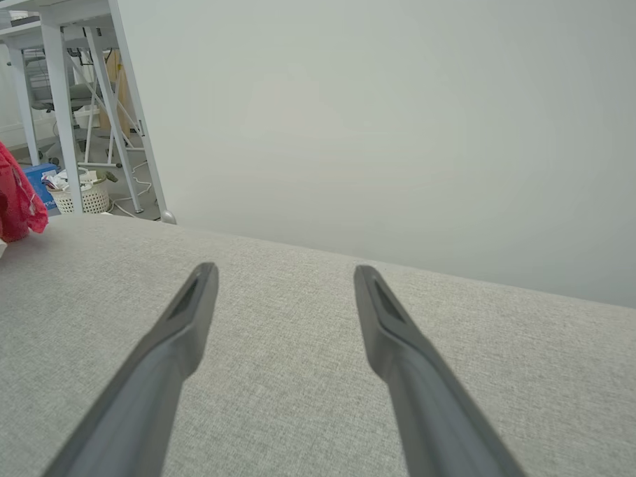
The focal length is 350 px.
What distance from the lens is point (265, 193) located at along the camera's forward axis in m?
0.635

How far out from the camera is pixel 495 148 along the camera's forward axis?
1.484ft

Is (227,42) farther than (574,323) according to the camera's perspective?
Yes

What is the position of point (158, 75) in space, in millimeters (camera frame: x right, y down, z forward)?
(-304, -312, 619)

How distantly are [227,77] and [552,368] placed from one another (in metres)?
0.567

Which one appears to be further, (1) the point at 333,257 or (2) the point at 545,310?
(1) the point at 333,257

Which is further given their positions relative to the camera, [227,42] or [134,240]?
[227,42]

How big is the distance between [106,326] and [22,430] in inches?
3.50

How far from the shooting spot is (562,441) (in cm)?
18.4

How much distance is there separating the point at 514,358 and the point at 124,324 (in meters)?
0.282

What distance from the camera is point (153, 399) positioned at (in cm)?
6.2

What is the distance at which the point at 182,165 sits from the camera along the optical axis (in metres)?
0.697

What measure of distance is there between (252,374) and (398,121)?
39.5 centimetres

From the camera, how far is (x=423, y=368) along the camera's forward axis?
7.3 centimetres

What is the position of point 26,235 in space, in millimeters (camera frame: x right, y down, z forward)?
(-376, -4, 393)

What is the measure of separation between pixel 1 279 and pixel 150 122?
47.0 cm

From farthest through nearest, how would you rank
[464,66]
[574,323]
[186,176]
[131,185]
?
[131,185], [186,176], [464,66], [574,323]

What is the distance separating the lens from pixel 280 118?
0.554m

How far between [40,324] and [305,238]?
0.442 metres

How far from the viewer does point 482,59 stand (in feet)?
1.365

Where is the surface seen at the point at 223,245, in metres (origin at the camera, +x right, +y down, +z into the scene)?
(-0.109, 0.009, 0.385)

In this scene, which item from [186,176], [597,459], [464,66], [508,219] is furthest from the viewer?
[186,176]

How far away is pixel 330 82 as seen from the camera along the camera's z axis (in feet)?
1.628
